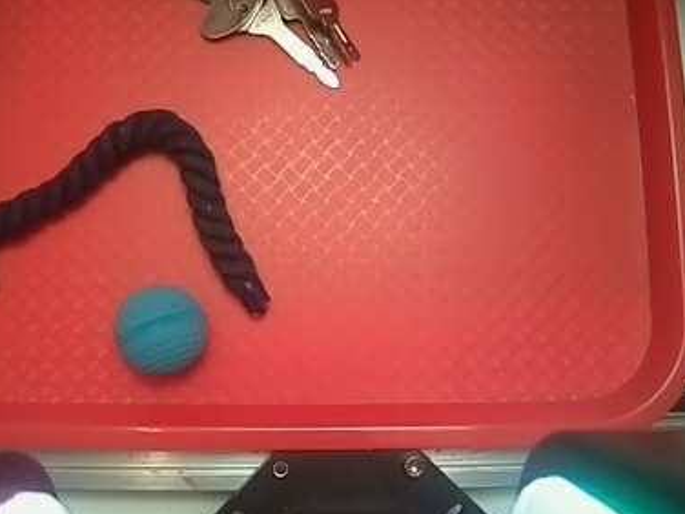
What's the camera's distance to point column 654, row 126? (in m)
0.305
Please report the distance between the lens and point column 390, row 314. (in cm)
28.8
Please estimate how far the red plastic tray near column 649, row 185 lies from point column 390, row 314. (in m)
0.143
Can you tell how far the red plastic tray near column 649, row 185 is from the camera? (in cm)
30.6
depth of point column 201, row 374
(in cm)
27.7
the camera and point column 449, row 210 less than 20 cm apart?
No.
